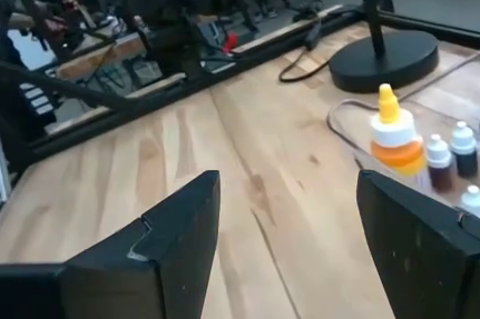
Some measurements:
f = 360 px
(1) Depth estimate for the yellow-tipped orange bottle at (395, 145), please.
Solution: 23.9 cm
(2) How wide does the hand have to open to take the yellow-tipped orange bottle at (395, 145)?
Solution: 2.9 cm
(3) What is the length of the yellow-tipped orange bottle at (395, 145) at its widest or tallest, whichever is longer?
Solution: 6.3 cm
